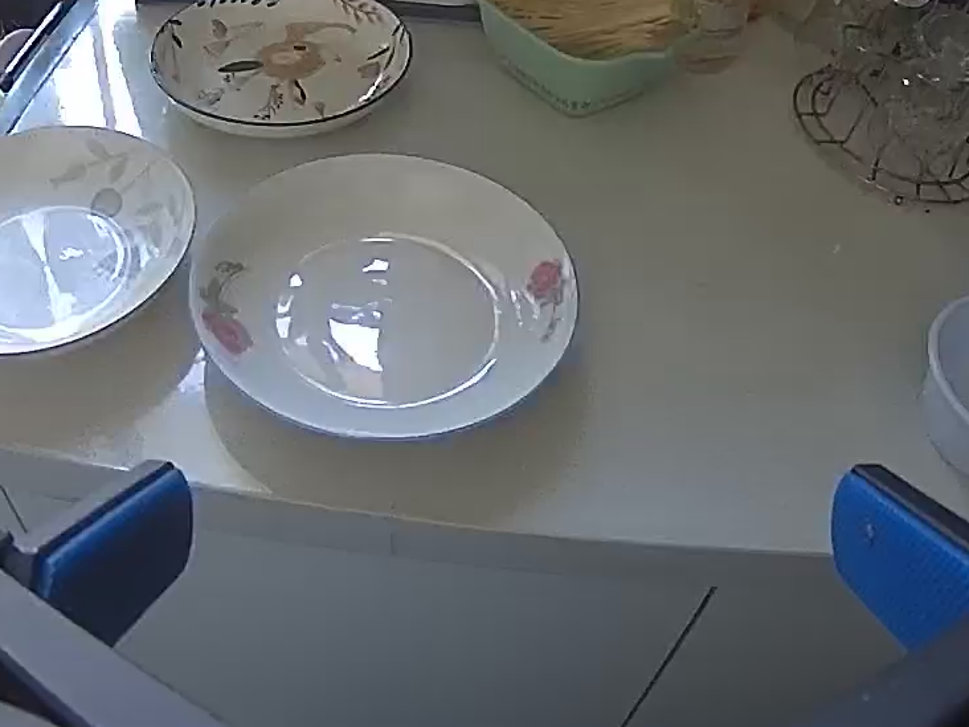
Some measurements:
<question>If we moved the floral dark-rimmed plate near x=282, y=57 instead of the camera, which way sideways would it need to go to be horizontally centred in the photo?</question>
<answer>right</answer>
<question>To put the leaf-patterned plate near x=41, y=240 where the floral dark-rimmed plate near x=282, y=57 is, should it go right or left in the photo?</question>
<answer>right</answer>
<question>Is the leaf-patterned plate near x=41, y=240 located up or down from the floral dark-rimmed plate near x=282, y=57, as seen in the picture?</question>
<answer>down</answer>
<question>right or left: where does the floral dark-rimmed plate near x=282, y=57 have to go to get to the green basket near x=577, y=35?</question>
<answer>right</answer>
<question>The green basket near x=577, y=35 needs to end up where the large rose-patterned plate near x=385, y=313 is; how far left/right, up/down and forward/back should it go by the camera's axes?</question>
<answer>left: 11.4 centimeters; down: 18.3 centimeters; back: 13.9 centimeters</answer>
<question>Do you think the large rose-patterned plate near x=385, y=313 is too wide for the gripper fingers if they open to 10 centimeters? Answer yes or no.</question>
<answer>yes</answer>
